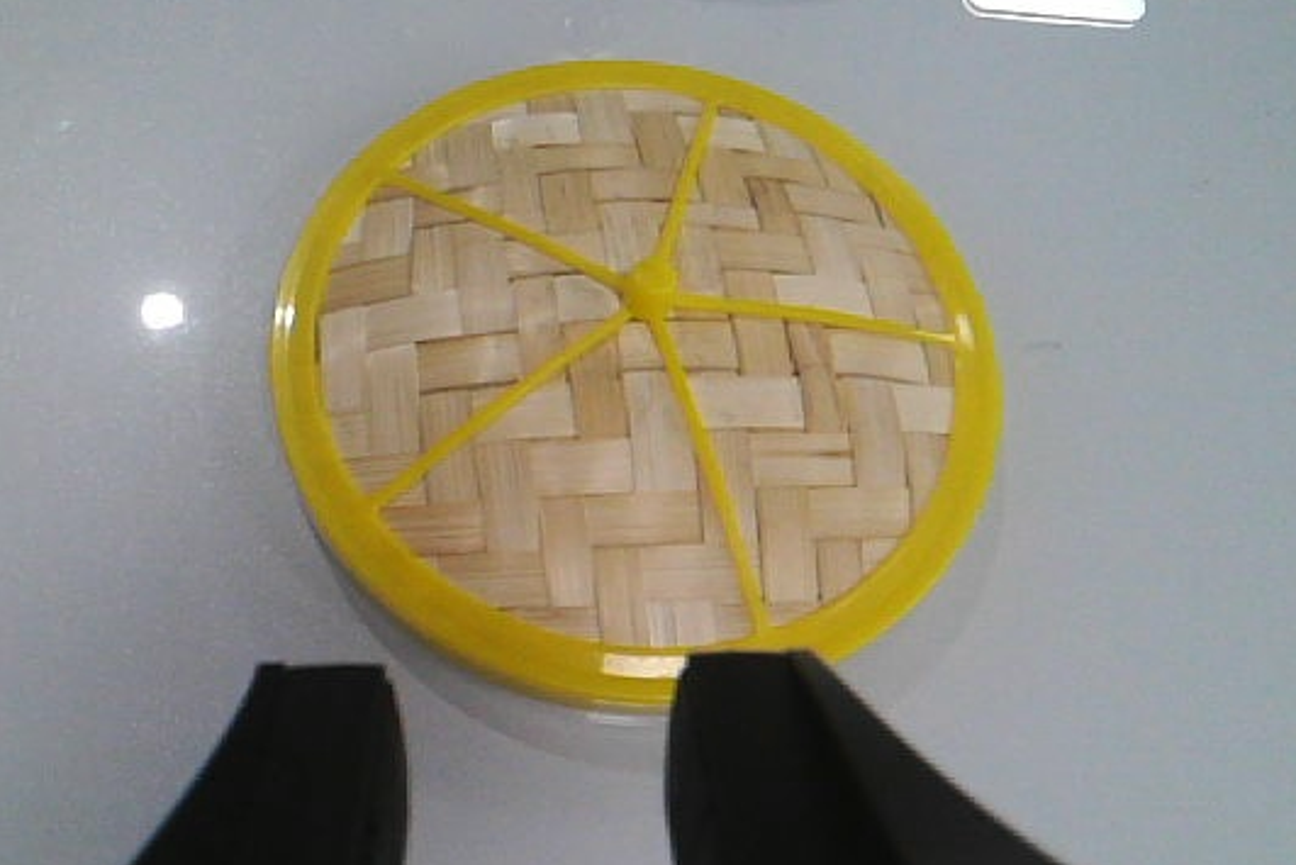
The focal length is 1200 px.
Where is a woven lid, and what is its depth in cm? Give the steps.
Position in the image: (637, 376)
Opposite edges: (296, 469), (967, 282)
Span in pixels = √((967 − 296)² + (469 − 282)²) = 697 px
True span ≈ 21.8 cm
Distance from the camera = focal length × true span / span in pixels = 1200 × 21.8 / 697 = 37.5 cm
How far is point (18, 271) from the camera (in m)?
0.386
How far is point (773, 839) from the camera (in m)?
0.089
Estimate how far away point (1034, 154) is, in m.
0.435
